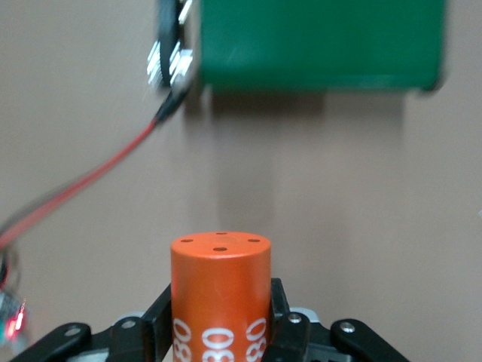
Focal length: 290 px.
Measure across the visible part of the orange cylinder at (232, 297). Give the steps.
Real span ≈ 4.1 cm
Opposite edges: (172, 297), (269, 297)
Span in the image = 269 - 172 = 97 px
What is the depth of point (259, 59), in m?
0.173
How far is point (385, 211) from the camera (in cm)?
25.8
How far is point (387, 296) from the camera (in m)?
0.264
